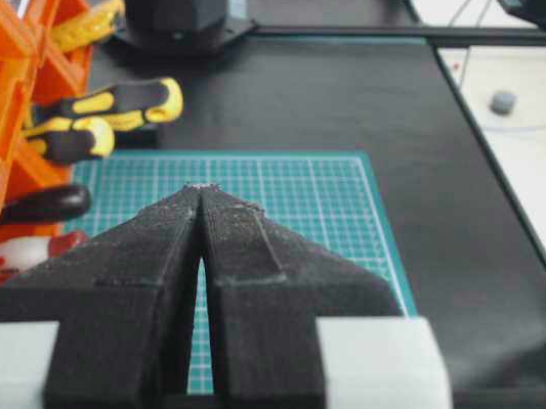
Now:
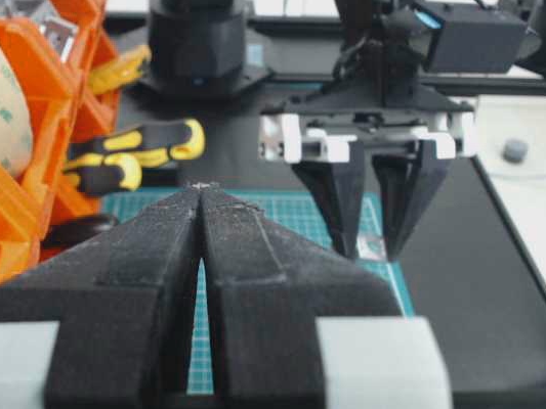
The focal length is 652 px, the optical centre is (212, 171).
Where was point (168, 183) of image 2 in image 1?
[145, 145]
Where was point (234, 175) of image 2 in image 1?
[216, 134]
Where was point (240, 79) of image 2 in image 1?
[222, 32]
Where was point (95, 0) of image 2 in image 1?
out of view
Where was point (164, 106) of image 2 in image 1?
[142, 63]
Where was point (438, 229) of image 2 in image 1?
[431, 188]
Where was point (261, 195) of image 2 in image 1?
[246, 156]
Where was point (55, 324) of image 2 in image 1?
on the gripper
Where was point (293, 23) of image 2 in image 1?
out of view
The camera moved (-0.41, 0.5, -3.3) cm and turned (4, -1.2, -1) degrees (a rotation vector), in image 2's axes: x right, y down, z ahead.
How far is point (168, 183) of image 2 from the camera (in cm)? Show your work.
In image 1: (145, 145)
Lens distortion: small
With the camera's turn undone = (145, 145) rotated by (-4, 1.2, 1) degrees = (159, 189)
Parallax in x = 159 - 168 = -9 px, too small to triangulate
Depth ≈ 66.9 cm
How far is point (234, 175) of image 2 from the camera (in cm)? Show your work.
In image 1: (216, 134)
Lens distortion: small
With the camera's turn undone = (216, 134) rotated by (-4, 1.2, 1) degrees = (230, 180)
Parallax in y = 180 - 175 = 5 px, too small to triangulate
Depth ≈ 68.4 cm
